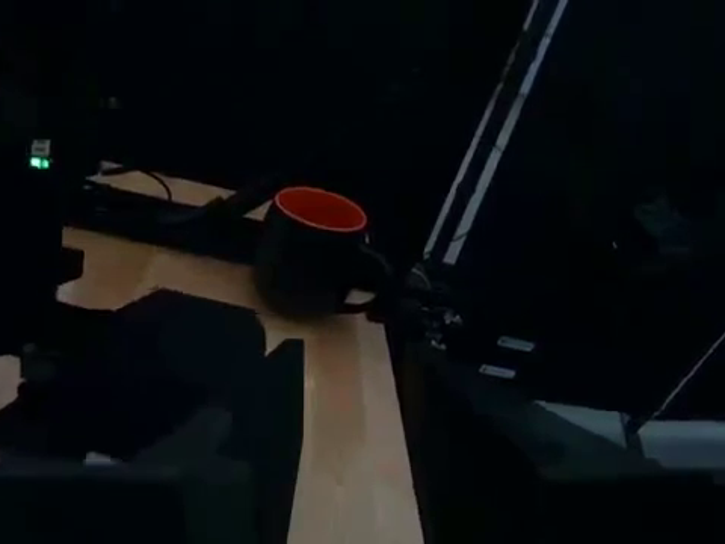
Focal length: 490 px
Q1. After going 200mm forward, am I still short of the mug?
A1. yes

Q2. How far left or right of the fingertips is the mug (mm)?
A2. left 5mm

